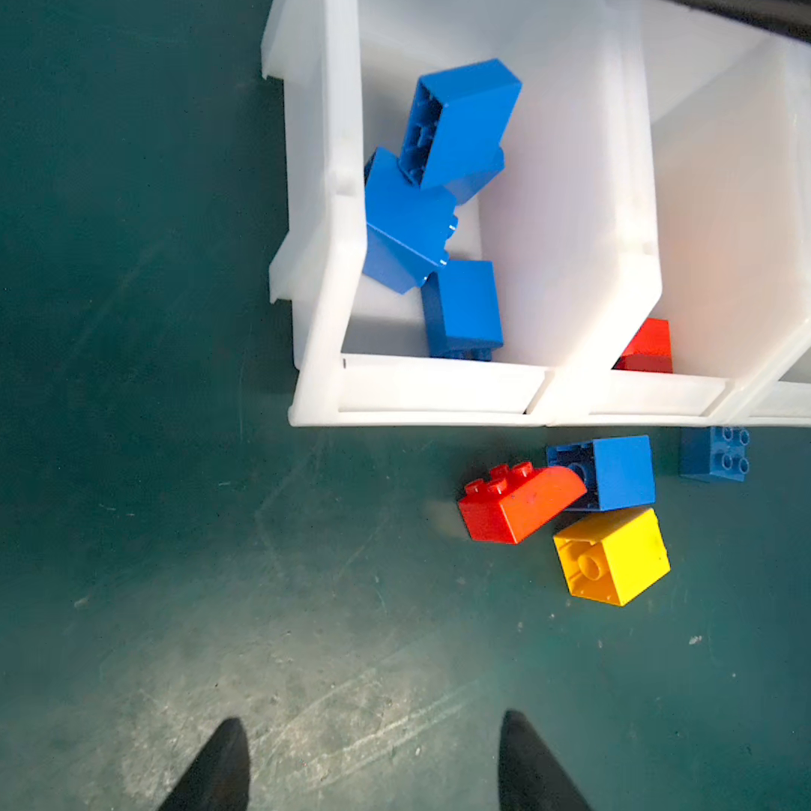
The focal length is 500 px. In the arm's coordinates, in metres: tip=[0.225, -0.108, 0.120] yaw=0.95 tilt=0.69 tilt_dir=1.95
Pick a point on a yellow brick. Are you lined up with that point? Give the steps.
Yellow brick: at (614, 556)
Going straight down, the gripper lands at: (250, 598)
Error right in the image ≈ 0.163 m
Error up in the image ≈ 0.009 m
Image right, in the arm's axes = (cos(yaw), sin(yaw)) = (cos(0.95), sin(0.95)) = (0.582, 0.813)
Image up, in the arm's axes = (-sin(yaw), cos(yaw)) = (-0.813, 0.582)
Move = error right × image right + error up × image up = 0.163 × (0.582, 0.813) + 0.009 × (-0.813, 0.582) = (0.088, 0.138) m
Target = tip + move = (0.225, -0.108) + (0.088, 0.138) = (0.313, 0.030) m
Distance to move = √(0.088² + 0.138²) = 0.164 m
Lined up (within 0.02 m)? 0.164 ≥ 0.02, so no
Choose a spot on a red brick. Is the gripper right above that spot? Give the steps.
Red brick: at (513, 501)
Going straight down, the gripper lands at: (250, 598)
Error right in the image ≈ 0.104 m
Error up in the image ≈ 0.034 m
Image right, in the arm's axes = (cos(yaw), sin(yaw)) = (cos(0.95), sin(0.95)) = (0.582, 0.813)
Image up, in the arm's axes = (-sin(yaw), cos(yaw)) = (-0.813, 0.582)
Move = error right × image right + error up × image up = 0.104 × (0.582, 0.813) + 0.034 × (-0.813, 0.582) = (0.033, 0.104) m
Target = tip + move = (0.225, -0.108) + (0.033, 0.104) = (0.258, -0.004) m
Distance to move = √(0.033² + 0.104²) = 0.109 m
Lined up (within 0.02 m)? 0.109 ≥ 0.02, so no
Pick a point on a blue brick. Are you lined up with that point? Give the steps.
Blue brick: at (607, 471)
Going straight down, the gripper lands at: (250, 598)
Error right in the image ≈ 0.159 m
Error up in the image ≈ 0.046 m
Image right, in the arm's axes = (cos(yaw), sin(yaw)) = (cos(0.95), sin(0.95)) = (0.582, 0.813)
Image up, in the arm's axes = (-sin(yaw), cos(yaw)) = (-0.813, 0.582)
Move = error right × image right + error up × image up = 0.159 × (0.582, 0.813) + 0.046 × (-0.813, 0.582) = (0.055, 0.156) m
Target = tip + move = (0.225, -0.108) + (0.055, 0.156) = (0.280, 0.048) m
Distance to move = √(0.055² + 0.156²) = 0.165 m
Lined up (within 0.02 m)? 0.165 ≥ 0.02, so no
